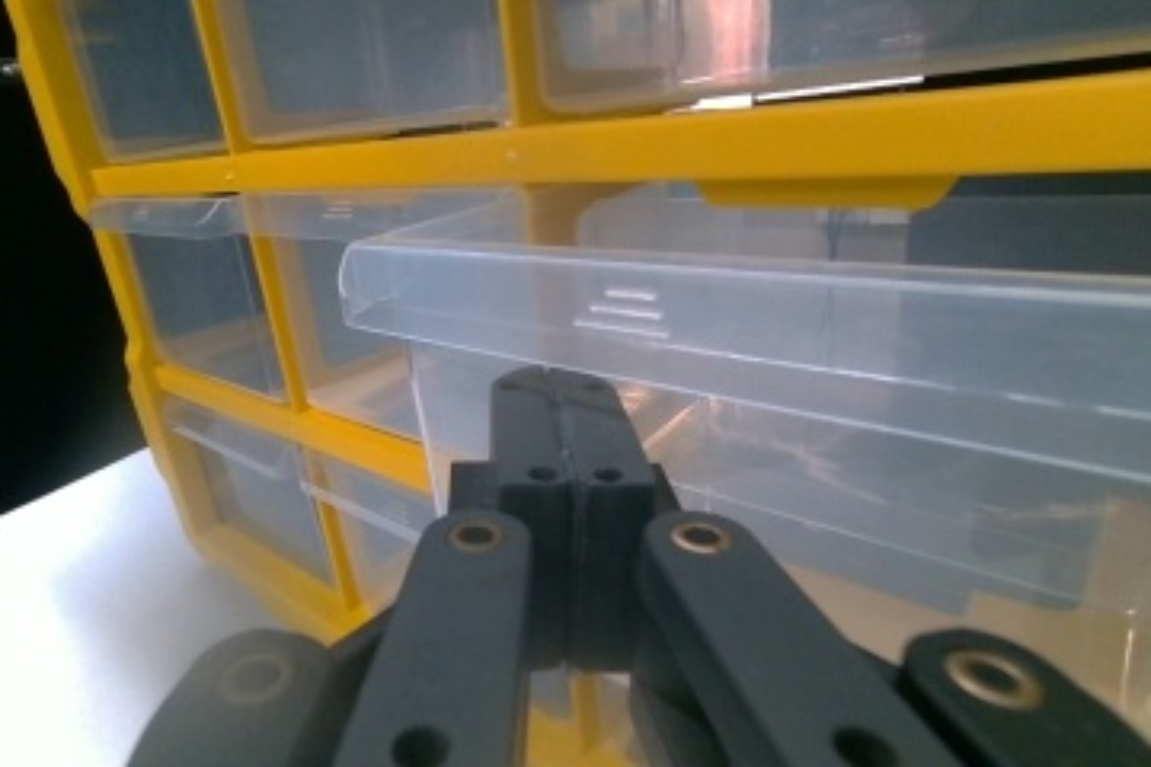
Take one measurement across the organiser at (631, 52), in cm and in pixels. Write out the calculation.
Real size: about 9.4 cm
Edge pixels: (541, 55), (1111, 55)
Size in the image = 1111 - 541 = 570 px
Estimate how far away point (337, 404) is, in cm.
25.3
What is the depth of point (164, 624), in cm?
34.5
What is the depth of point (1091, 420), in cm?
6.9
